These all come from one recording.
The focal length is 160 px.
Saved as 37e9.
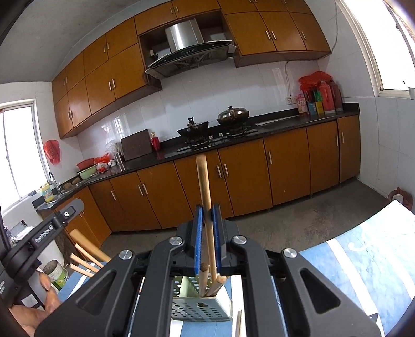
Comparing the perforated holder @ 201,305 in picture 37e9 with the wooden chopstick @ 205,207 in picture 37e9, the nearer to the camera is the wooden chopstick.
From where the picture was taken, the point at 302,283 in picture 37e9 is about 0.05 meters away.
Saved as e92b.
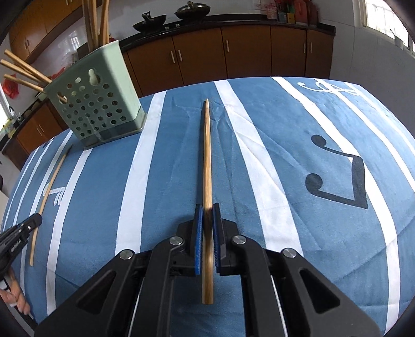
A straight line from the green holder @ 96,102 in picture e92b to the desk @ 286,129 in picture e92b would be 0.26 meters long.
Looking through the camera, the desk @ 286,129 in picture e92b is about 0.19 meters away.
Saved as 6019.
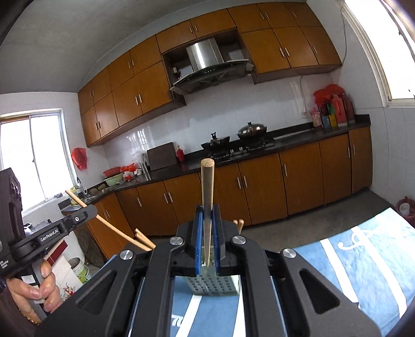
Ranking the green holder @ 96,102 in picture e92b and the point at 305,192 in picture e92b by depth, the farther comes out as the green holder @ 96,102 in picture e92b.
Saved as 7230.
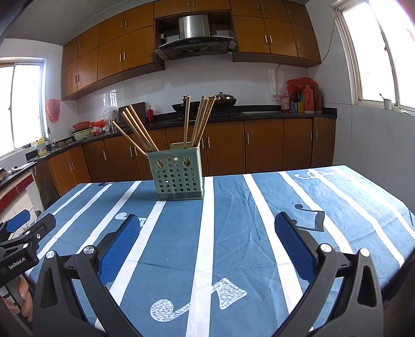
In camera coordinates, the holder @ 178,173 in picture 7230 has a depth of 0.40 meters.
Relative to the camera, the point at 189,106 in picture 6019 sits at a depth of 1.91 meters.
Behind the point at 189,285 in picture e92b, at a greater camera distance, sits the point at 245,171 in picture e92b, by 0.06 meters.
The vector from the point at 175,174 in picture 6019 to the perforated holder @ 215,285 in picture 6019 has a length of 1.28 meters.
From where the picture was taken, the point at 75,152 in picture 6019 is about 1.69 meters away.
